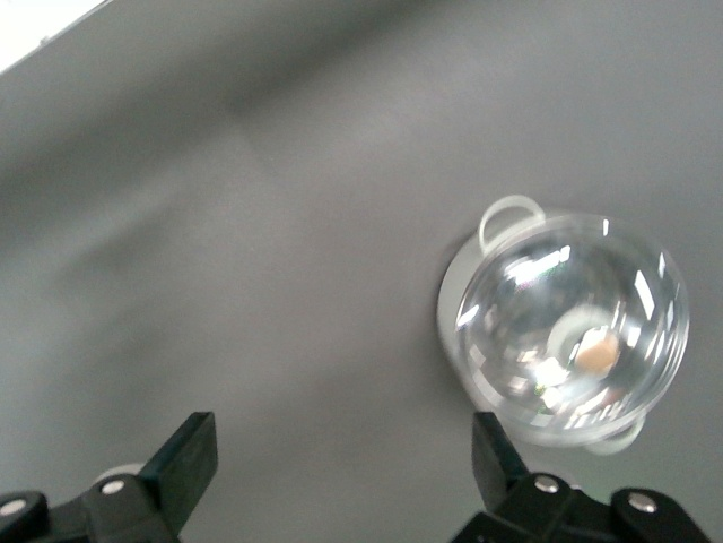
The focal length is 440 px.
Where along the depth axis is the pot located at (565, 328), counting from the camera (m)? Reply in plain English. It's 0.411 meters away.
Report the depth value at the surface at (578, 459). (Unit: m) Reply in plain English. Looks like 0.619 meters.
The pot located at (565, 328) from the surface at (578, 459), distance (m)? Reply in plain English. About 0.320 meters.
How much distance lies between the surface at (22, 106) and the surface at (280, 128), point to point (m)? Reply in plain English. Looks like 0.330 meters.
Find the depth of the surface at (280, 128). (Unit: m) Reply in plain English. I'd say 0.549 meters.
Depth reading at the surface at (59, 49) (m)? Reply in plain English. Estimated at 0.537 meters.
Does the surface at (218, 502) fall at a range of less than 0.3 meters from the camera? No.
